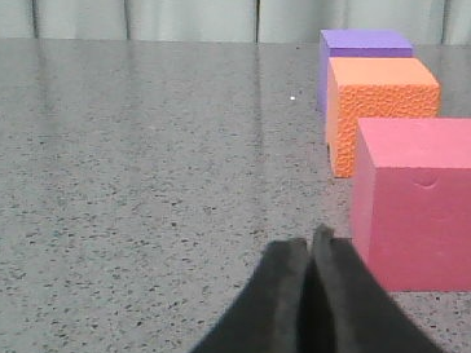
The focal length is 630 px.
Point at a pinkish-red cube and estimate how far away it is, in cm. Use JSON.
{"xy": [434, 181], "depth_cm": 26.0}
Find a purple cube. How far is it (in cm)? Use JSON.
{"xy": [339, 43], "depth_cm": 46.5}
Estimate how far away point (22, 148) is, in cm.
41.6
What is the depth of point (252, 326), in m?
0.085
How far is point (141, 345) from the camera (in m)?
0.241
